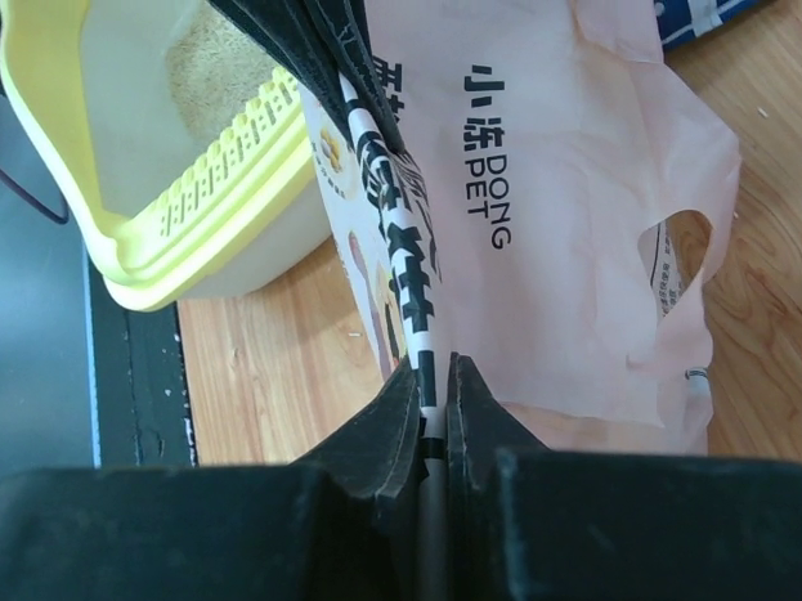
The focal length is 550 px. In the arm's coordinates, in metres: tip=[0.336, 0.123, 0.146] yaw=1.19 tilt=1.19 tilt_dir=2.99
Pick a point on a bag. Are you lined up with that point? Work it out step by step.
Bag: at (498, 225)
Where the gripper would land if lowered vertically: (568, 404)
Offset right in the picture ~ 0.019 m, ignoring height (the point only appears left of the landing spot because of the viewpoint)
Offset up in the picture ~ 0.044 m
Picture right, in the arm's axes = (cos(yaw), sin(yaw)) = (cos(1.19), sin(1.19)) = (0.372, 0.928)
Picture up, in the arm's axes = (-sin(yaw), cos(yaw)) = (-0.928, 0.372)
Move = offset right * picture right + offset up * picture up = 0.019 * (0.372, 0.928) + 0.044 * (-0.928, 0.372) = (-0.034, 0.034) m
Goal = tip + move = (0.336, 0.123) + (-0.034, 0.034) = (0.302, 0.157) m
Distance to move = sqrt((-0.034)**2 + 0.034**2) = 0.048 m
Lined up (within 0.02 m)? 0.048 >= 0.02, so no
